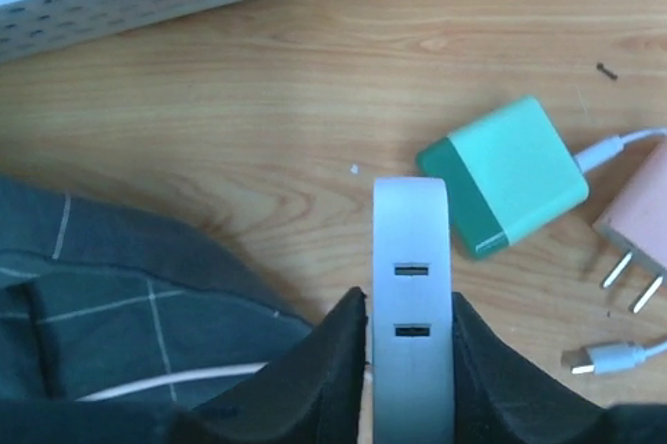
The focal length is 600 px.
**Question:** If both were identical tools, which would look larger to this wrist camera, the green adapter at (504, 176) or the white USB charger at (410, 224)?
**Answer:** The white USB charger

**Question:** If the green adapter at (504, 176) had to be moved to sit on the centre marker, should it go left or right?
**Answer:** Left

